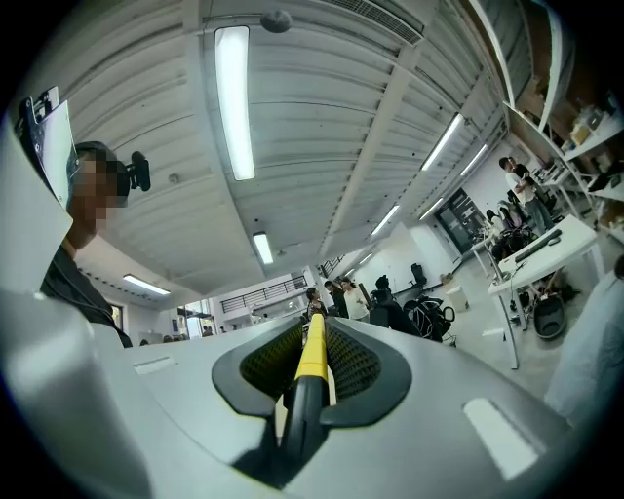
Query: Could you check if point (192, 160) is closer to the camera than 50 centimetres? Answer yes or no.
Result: No.
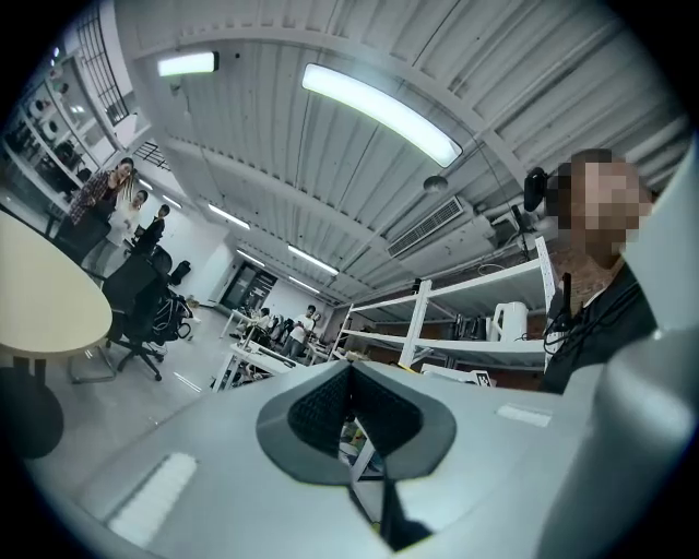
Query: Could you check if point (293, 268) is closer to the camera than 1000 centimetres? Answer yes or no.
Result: Yes.
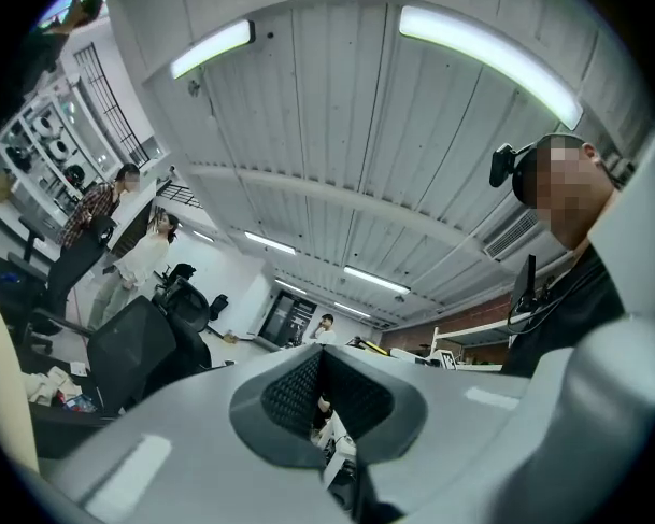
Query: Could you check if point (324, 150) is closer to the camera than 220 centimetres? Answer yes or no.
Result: Yes.
